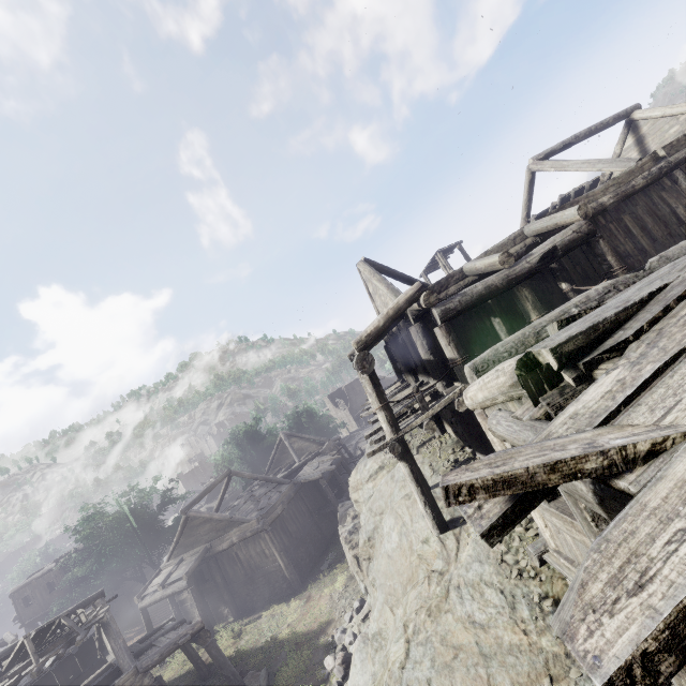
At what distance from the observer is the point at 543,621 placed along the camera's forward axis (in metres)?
5.09

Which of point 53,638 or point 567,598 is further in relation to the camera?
point 53,638

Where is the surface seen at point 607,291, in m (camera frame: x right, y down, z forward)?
(4.01, -0.79, 5.21)

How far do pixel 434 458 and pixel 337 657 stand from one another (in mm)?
7810

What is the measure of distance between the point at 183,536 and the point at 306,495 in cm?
864

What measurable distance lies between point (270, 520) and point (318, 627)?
7.38 meters

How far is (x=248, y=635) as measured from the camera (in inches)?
737

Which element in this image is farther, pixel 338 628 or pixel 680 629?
pixel 338 628

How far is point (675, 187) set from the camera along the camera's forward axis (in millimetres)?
10883

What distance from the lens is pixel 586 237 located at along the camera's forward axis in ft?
28.6

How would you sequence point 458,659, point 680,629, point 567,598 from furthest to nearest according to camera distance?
point 458,659
point 567,598
point 680,629

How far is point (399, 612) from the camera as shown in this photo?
23.7 feet

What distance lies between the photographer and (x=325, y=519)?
2666 centimetres

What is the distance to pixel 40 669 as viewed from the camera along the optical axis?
12.6m

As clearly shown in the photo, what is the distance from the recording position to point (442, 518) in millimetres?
8578

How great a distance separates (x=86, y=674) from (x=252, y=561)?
856 centimetres

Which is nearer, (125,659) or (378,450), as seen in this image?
(378,450)

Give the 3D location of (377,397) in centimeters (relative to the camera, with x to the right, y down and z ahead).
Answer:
(91, 142, 897)

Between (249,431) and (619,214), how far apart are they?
142 feet

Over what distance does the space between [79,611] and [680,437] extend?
21.2 m

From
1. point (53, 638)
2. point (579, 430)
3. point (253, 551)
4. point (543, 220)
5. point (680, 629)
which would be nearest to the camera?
point (680, 629)

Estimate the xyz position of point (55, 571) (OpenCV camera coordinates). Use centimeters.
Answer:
(-2536, 2016, 3022)

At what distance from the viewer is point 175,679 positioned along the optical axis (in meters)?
18.5
